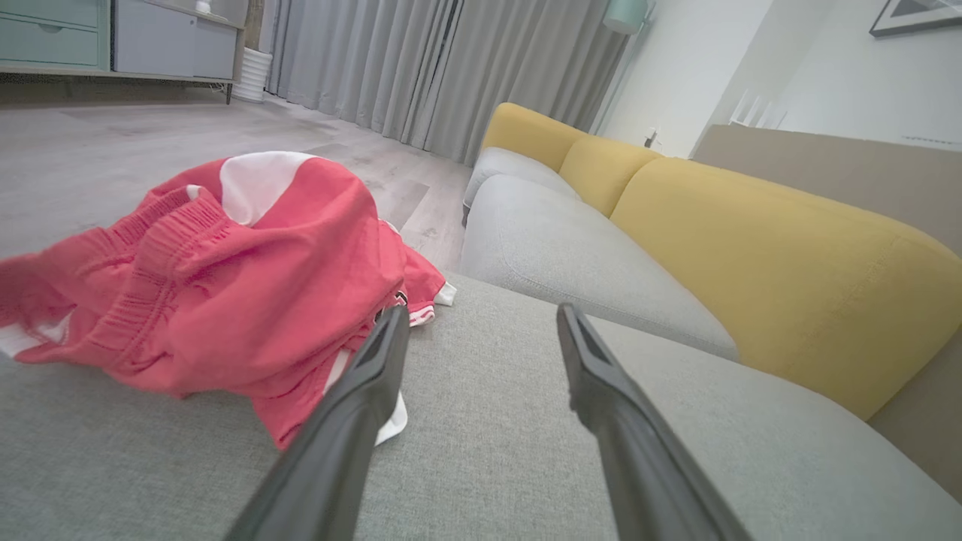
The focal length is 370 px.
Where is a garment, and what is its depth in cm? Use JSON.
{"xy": [226, 285], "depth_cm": 15.8}
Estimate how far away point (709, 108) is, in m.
1.73
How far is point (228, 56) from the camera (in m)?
2.24
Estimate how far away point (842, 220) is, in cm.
70.7
